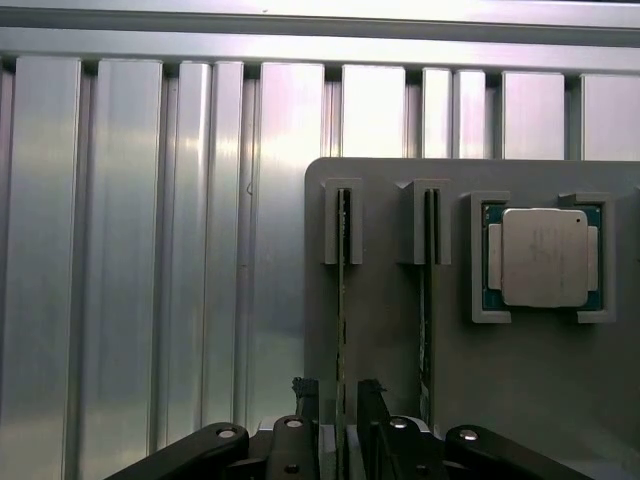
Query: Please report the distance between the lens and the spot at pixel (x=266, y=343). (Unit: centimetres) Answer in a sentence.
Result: It's roughly 18.5 cm from the lens.
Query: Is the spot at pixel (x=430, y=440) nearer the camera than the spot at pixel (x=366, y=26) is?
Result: yep
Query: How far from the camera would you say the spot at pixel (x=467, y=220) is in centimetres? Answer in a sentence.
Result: I'd estimate 17.7 cm.
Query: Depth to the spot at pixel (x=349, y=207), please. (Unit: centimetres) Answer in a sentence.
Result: It's 16.2 cm away.
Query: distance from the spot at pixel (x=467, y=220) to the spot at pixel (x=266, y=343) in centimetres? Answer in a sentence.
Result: I get 10.8 cm.
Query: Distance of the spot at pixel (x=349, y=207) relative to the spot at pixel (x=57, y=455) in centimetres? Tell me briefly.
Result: Looks like 17.8 cm.
